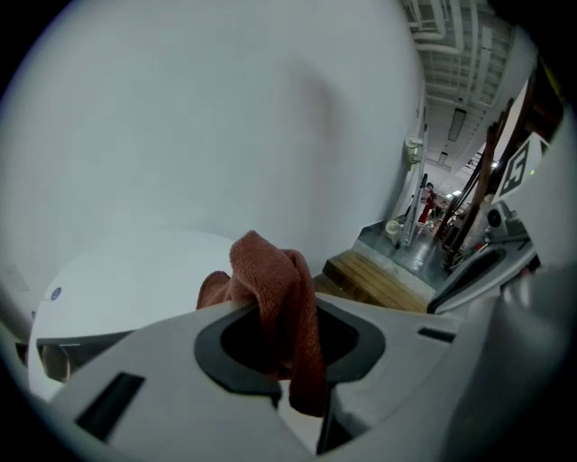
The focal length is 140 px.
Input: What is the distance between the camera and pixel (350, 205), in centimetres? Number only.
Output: 64.6
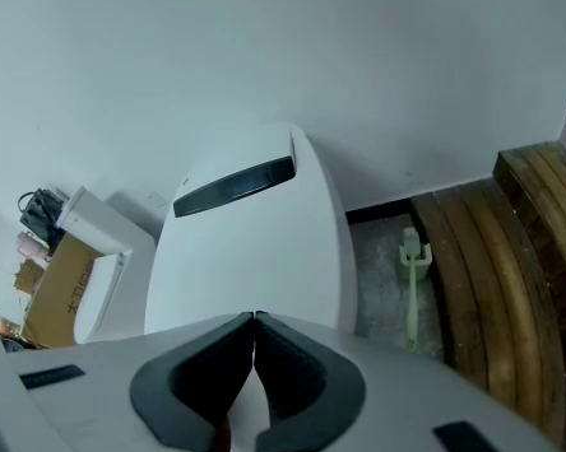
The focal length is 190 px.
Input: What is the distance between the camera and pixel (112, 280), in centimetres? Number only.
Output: 58.3
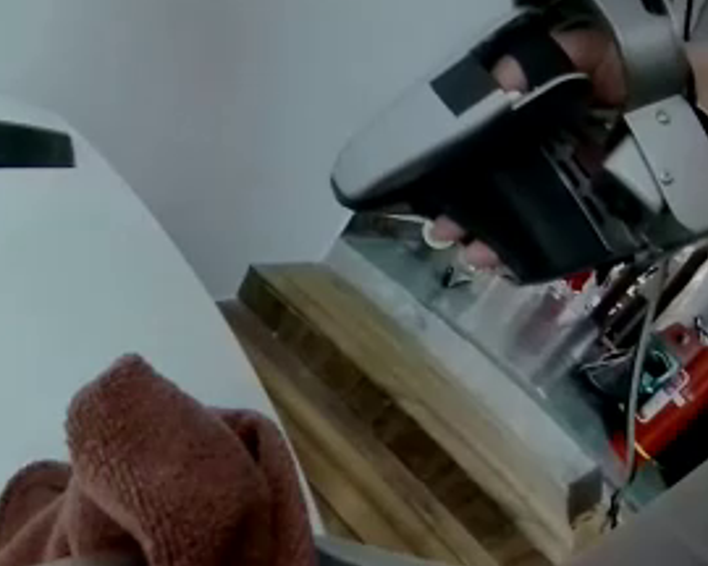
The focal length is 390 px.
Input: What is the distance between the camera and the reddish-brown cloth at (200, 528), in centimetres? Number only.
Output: 6.5
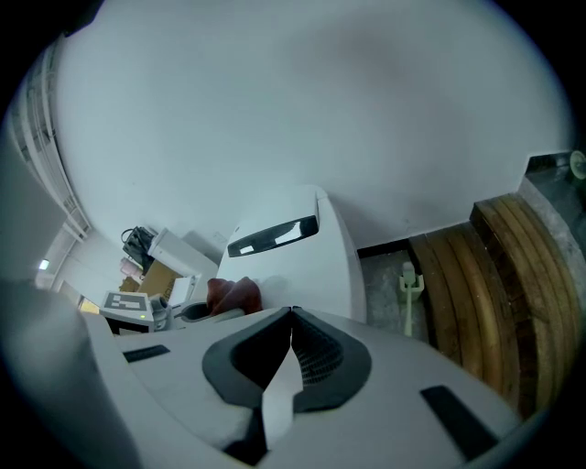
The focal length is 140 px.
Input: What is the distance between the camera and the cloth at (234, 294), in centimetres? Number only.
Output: 19.0
